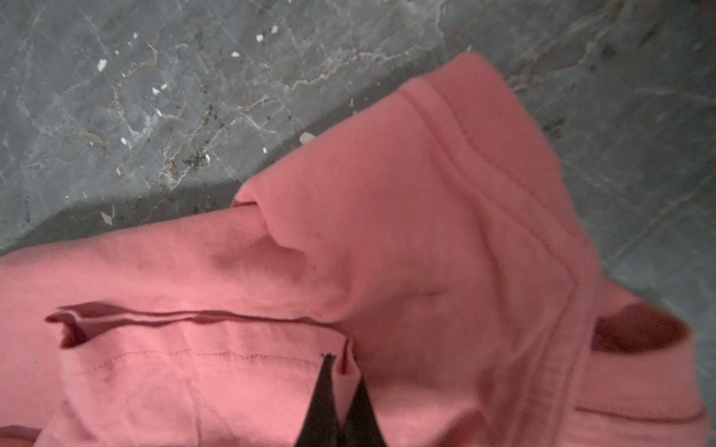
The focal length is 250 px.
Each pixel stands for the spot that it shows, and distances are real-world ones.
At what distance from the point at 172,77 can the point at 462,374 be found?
0.176 meters

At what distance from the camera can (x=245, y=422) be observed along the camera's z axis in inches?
4.58

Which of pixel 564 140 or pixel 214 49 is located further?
pixel 214 49

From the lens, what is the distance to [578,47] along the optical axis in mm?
82

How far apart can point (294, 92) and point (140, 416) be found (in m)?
0.164

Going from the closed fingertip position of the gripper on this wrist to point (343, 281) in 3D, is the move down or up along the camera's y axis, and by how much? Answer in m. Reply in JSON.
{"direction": "up", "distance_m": 0.029}

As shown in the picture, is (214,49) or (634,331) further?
(214,49)

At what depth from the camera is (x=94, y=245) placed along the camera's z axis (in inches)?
4.43

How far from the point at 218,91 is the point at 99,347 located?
0.130 meters

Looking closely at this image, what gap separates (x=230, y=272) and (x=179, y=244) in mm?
25

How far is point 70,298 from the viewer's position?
0.124 metres

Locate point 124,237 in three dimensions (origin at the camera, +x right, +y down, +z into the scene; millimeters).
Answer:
(-96, 6, 110)

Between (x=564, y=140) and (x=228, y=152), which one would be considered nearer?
(x=564, y=140)

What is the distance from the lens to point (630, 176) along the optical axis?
8.2 centimetres

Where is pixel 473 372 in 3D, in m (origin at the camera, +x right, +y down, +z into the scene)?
(0.047, 0.051, 0.091)

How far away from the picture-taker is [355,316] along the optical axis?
10.0 centimetres

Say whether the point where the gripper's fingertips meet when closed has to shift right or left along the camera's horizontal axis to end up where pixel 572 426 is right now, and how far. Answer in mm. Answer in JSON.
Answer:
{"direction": "right", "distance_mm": 77}

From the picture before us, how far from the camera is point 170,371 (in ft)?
0.397

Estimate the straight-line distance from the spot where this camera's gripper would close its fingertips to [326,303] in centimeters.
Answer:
2.2

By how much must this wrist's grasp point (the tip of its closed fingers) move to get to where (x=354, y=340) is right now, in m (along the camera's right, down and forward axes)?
(0.005, -0.006, 0.008)

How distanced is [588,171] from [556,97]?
0.026 m

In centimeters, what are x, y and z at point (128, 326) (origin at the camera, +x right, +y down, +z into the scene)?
(-10.5, 4.7, 12.2)

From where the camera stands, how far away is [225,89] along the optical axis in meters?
0.115

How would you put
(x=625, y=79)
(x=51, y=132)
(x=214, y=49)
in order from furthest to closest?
(x=51, y=132) → (x=214, y=49) → (x=625, y=79)

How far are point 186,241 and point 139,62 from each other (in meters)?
0.094

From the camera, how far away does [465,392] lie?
9.2 cm

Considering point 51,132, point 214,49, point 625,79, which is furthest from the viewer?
point 51,132
